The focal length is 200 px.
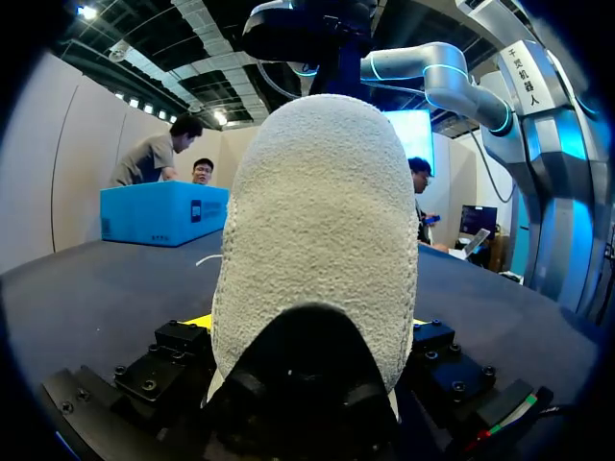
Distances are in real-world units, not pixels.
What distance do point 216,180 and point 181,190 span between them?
2445mm

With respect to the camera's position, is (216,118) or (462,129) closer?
(462,129)

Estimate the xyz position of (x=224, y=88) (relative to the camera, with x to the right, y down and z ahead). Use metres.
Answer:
(-2.050, -3.686, 3.842)

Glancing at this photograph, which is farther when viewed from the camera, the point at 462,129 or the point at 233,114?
the point at 233,114

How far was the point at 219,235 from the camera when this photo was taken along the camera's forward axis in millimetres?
539

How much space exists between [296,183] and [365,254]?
0.033 m

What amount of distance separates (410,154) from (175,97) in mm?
5586

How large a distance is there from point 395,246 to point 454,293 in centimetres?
22.1

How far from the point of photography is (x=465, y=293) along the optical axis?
19.8 cm

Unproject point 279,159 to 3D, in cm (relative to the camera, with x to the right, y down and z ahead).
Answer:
(-1.0, -2.8, 7.3)

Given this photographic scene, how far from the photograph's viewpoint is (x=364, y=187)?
2.74 inches

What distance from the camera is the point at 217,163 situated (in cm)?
250.5

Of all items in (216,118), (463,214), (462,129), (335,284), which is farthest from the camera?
(216,118)

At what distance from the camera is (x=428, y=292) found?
0.215 meters

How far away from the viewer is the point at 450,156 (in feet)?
6.488

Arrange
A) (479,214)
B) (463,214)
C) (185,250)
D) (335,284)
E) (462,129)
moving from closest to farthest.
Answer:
(335,284)
(185,250)
(479,214)
(463,214)
(462,129)

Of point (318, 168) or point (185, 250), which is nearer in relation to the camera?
point (318, 168)

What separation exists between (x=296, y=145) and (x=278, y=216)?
29 mm

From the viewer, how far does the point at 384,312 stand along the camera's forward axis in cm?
6.2

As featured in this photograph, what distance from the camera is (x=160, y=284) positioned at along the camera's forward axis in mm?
194

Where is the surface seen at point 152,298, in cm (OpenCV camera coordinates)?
(-16.0, 6.6, 16.0)

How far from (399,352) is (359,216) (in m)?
0.053

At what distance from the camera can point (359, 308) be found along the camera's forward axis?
0.197 feet
